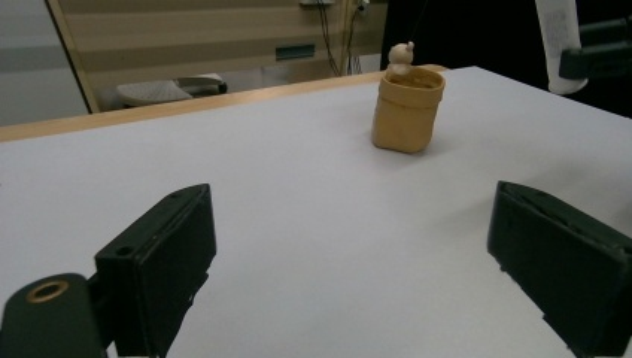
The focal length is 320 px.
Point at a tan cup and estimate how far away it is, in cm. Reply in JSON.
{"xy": [412, 93], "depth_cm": 31.5}
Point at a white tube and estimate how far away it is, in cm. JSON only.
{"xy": [562, 38], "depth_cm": 24.2}
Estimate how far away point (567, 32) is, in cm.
23.9
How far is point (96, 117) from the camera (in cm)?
43.7
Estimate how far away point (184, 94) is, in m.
1.664
